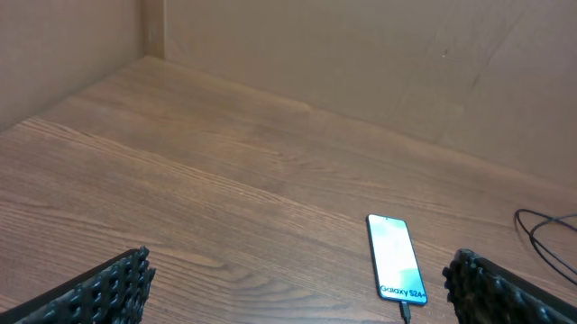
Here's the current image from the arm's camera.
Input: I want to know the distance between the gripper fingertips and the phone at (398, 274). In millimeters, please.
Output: 424 mm.
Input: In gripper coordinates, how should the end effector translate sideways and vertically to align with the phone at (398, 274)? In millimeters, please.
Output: Right by 170 mm, then down by 286 mm.
